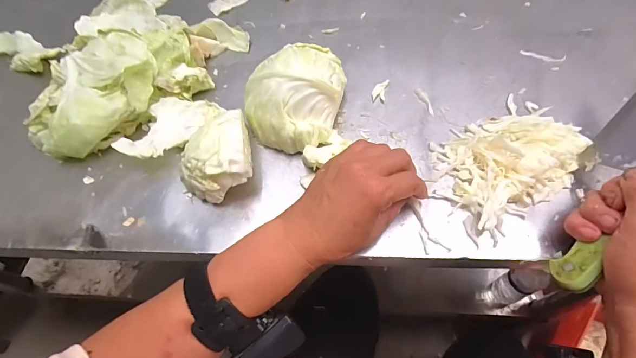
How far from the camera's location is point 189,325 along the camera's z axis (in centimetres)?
26.0

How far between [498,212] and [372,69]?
0.795ft

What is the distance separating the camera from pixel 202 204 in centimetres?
35.6

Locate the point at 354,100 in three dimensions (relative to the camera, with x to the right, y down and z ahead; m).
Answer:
(0.045, -0.097, 0.430)

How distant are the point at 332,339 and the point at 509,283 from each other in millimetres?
436

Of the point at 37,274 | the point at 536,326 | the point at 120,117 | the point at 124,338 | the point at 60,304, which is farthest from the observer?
the point at 60,304

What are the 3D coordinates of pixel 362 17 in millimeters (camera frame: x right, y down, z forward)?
(66, -242, 521)

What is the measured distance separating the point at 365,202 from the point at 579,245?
18.3cm

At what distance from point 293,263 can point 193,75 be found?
11.55 inches

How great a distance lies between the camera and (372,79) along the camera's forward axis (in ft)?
1.47

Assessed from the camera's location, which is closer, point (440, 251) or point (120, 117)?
point (440, 251)

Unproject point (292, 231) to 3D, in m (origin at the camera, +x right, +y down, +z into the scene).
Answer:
(-0.021, 0.043, 0.285)

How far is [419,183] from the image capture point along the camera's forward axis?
29.3cm

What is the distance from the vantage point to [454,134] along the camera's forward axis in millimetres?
385

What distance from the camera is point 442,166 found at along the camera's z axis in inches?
14.18

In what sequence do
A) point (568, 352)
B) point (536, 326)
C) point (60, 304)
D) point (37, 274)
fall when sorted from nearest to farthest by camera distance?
1. point (568, 352)
2. point (536, 326)
3. point (37, 274)
4. point (60, 304)

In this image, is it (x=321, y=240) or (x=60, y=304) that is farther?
(x=60, y=304)

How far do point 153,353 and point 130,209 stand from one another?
16.2 centimetres

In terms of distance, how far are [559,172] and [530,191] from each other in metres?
0.04

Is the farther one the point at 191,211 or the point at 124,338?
the point at 191,211

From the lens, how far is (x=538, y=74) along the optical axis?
16.85 inches

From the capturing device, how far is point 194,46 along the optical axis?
46.2 centimetres

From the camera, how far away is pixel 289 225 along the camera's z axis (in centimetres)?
29.1
